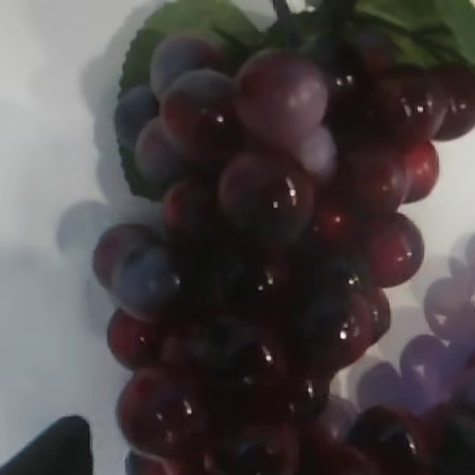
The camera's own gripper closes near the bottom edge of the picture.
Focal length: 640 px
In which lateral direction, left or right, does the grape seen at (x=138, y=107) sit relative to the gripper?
left
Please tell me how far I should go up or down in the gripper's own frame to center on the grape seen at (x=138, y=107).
5.9 cm up.
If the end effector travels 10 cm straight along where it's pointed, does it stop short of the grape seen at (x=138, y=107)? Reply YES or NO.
NO.
